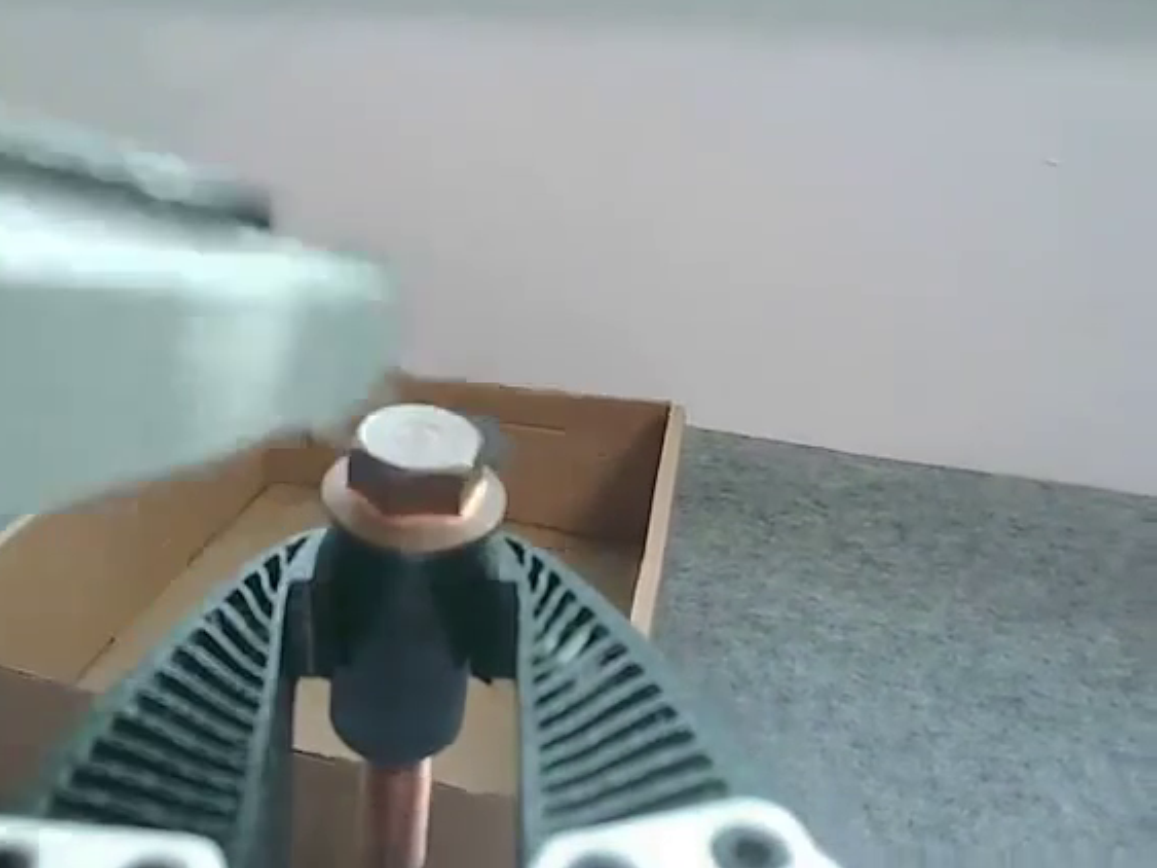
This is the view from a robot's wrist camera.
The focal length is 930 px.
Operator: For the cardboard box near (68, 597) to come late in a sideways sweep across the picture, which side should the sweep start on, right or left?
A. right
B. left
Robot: A
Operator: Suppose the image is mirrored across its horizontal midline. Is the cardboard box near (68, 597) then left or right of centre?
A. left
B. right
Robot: A
